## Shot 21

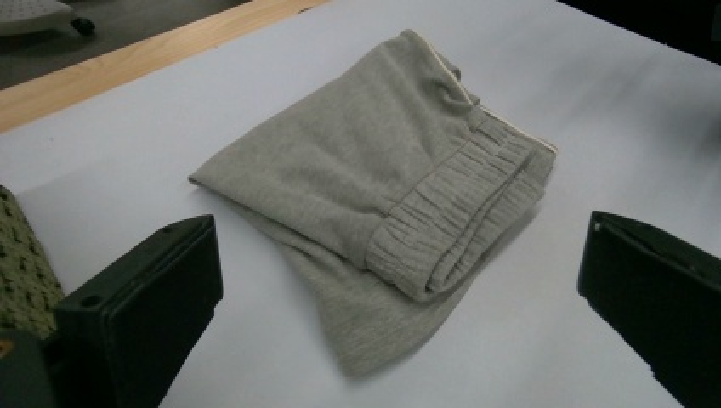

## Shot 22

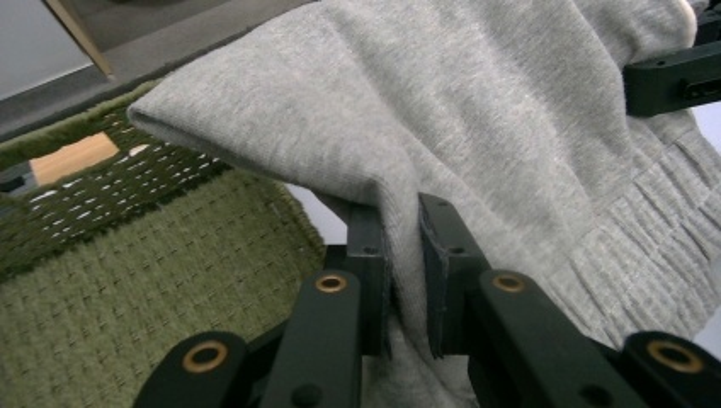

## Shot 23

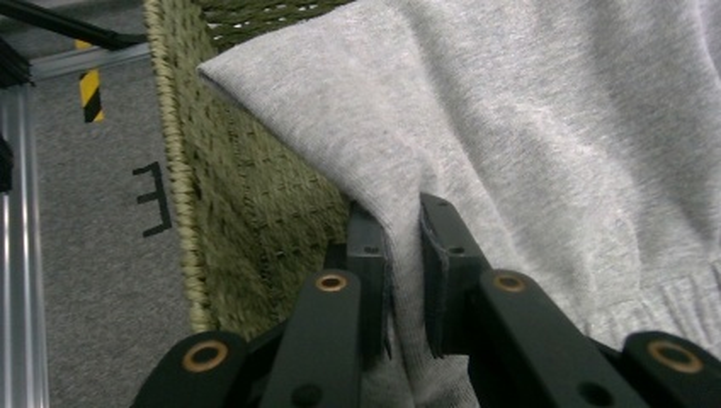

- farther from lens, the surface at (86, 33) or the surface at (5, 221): the surface at (86, 33)
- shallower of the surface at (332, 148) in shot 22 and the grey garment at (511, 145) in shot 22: the surface at (332, 148) in shot 22
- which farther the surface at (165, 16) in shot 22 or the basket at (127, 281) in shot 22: the surface at (165, 16) in shot 22
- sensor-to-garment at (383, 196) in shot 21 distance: 9.5 inches
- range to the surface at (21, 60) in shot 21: 53.1 inches
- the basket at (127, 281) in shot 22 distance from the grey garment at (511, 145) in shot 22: 12.7 inches
